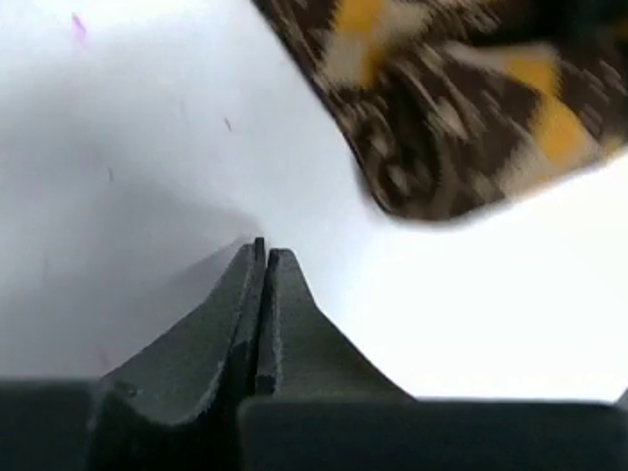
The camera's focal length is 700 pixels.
I'd like the distance from the camera to the point at (594, 109).
a) 9.5 inches
b) 6.3 inches
b
I need to know which is nearer the camera, the point at (618, 239) or the point at (148, 313).
a) the point at (148, 313)
b) the point at (618, 239)
a
How far from the point at (202, 50) is the point at (82, 33)?
a) 1.9 inches
b) 1.1 inches
c) 0.6 inches
d) 0.3 inches
b
What depth would a depth sensor at the camera report for the point at (82, 33)?
a) 5.3 inches
b) 1.5 inches
c) 2.8 inches
d) 10.0 inches
a
Work out whether the point at (286, 368) or the point at (288, 20) is the more distant one.
a) the point at (286, 368)
b) the point at (288, 20)
b
